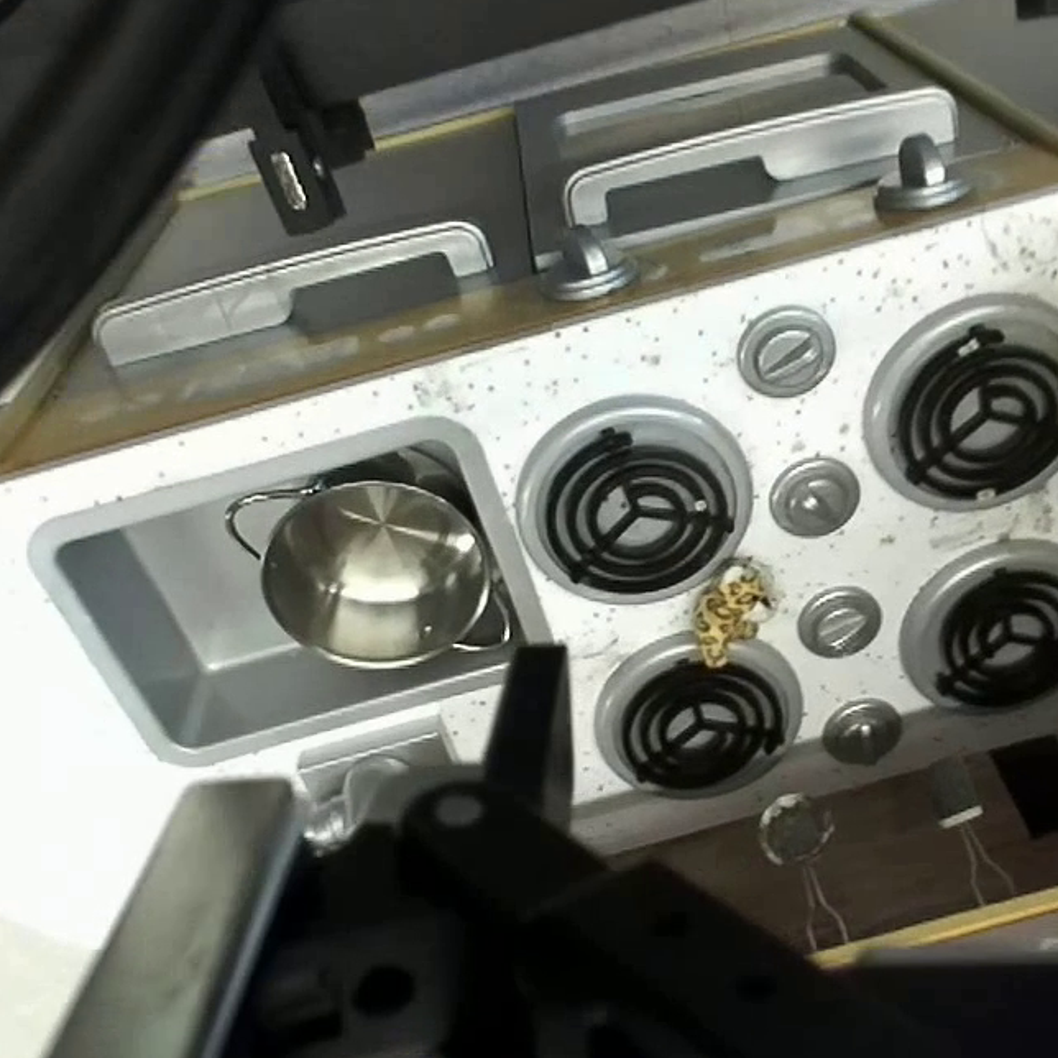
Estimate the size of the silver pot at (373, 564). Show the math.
True size ≈ 13.1 cm
Opposite edges: (263, 597), (483, 543)
Size in pixels = √((483 - 263)² + (597 - 543)²) = 227 px
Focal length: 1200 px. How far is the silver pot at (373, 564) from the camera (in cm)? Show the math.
Depth = focal length × true size / size in pixels = 1200 × 13.1 / 227 = 69.3 cm
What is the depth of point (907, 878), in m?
0.758
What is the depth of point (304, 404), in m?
0.614
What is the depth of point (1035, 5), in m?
0.413
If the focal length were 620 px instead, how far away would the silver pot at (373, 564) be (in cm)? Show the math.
Depth = focal length × true size / size in pixels = 620 × 13.1 / 227 = 35.8 cm
